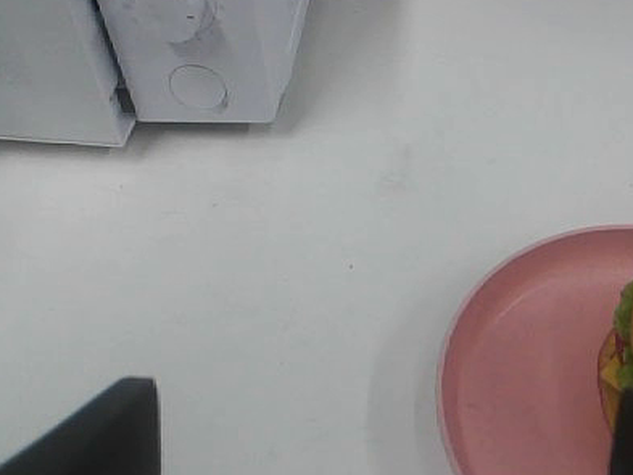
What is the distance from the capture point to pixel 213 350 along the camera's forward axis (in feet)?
1.433

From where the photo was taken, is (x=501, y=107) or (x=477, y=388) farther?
(x=501, y=107)

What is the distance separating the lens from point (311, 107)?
1.834ft

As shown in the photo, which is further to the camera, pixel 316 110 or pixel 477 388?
pixel 316 110

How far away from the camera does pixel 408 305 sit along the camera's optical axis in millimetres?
440

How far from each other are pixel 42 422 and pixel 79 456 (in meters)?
0.354

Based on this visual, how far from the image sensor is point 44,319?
46.5cm

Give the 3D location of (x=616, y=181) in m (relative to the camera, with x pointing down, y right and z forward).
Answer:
(-0.035, 0.185, 0.483)

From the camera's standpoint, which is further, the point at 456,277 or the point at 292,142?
the point at 292,142

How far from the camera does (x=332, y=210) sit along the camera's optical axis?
0.494 m

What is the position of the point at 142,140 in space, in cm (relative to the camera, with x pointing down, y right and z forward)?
(-6.5, -11.6, 55.7)

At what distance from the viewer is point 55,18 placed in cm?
48.7

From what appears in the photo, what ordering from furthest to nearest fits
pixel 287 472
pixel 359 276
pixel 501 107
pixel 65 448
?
1. pixel 501 107
2. pixel 359 276
3. pixel 287 472
4. pixel 65 448

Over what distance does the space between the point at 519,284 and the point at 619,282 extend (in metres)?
0.055

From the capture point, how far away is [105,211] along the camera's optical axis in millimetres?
516

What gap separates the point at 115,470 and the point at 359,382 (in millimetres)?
319

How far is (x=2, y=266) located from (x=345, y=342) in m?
0.212

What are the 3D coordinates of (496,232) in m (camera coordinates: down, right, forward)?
(-0.003, 0.106, 0.466)

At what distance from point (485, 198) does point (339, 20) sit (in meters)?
0.217

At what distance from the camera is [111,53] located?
512mm

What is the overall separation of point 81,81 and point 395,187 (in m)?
0.206

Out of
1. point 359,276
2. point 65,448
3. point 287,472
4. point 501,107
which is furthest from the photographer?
point 501,107

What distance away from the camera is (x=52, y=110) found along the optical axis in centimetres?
54.1
